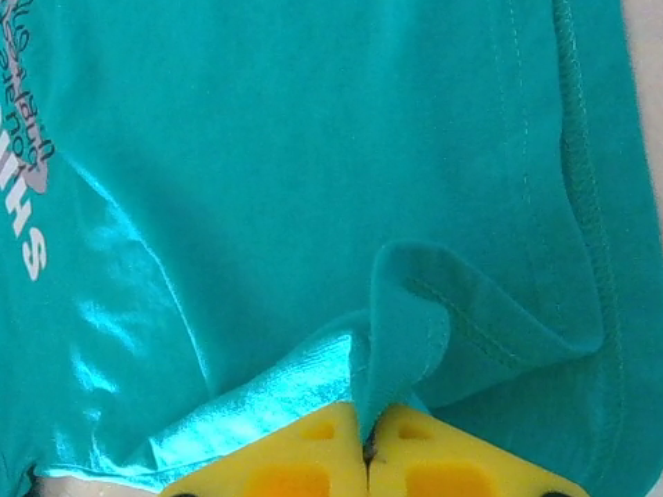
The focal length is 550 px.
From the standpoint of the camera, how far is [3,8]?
32.5cm

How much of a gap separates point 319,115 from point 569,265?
3.67 inches

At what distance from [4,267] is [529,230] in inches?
13.63

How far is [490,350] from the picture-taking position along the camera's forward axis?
0.146 meters

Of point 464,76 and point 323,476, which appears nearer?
point 323,476

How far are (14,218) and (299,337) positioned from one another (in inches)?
9.72

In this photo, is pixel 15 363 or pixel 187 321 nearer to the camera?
pixel 187 321

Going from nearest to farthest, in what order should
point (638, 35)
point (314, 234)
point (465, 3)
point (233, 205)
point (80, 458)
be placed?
1. point (638, 35)
2. point (465, 3)
3. point (314, 234)
4. point (233, 205)
5. point (80, 458)

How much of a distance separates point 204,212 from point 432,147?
103mm

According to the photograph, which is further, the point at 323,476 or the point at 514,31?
the point at 514,31

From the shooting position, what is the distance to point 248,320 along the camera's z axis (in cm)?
20.8

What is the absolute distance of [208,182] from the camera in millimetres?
217

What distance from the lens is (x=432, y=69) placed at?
0.156 metres

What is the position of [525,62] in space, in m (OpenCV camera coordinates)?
(0.051, -0.049, 0.139)

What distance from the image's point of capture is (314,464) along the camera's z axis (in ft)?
0.235

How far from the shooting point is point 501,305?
142mm

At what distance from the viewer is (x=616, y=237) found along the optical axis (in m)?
0.130

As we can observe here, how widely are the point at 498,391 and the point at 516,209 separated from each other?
0.051 meters

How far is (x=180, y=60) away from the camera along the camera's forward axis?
8.87 inches

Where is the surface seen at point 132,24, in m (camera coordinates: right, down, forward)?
(-0.090, -0.102, 0.246)

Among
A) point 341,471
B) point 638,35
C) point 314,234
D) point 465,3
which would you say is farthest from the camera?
point 314,234

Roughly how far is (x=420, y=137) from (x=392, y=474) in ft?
0.361

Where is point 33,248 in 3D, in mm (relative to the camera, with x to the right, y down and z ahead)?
(-178, 0, 334)
